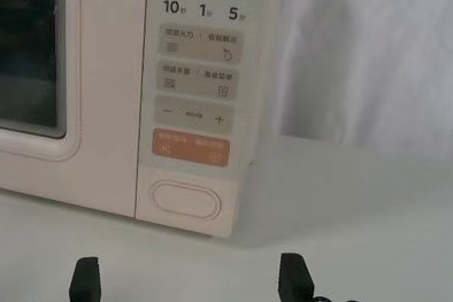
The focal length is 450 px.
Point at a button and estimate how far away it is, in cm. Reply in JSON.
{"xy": [185, 198], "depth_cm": 35.7}
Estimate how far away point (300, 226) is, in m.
0.410
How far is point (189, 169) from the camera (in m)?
0.348
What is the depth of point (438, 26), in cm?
58.1
